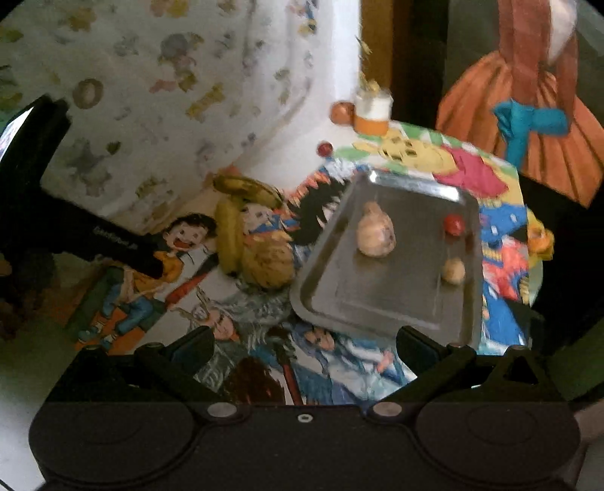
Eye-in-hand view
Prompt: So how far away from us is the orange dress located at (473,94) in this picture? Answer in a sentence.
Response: The distance from the camera to the orange dress located at (473,94) is 61.4 centimeters.

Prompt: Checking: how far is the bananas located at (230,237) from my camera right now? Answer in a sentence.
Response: The bananas located at (230,237) lies at roughly 32.8 centimeters from the camera.

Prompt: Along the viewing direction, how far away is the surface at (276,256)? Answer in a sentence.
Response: As far as I can tell, the surface at (276,256) is 28.5 centimeters from the camera.

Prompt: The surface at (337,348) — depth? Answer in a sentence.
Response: The surface at (337,348) has a depth from the camera of 26.3 centimeters.

